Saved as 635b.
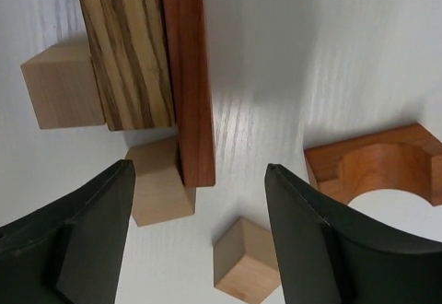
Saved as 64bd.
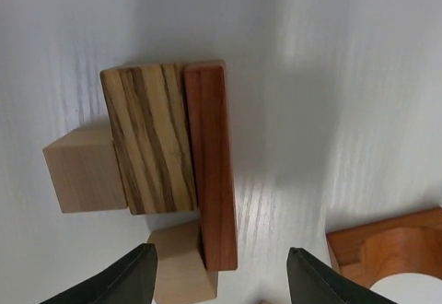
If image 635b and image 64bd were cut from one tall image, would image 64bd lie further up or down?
up

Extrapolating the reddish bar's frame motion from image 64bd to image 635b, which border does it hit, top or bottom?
top

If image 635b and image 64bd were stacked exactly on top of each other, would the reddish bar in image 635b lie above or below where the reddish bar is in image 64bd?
above

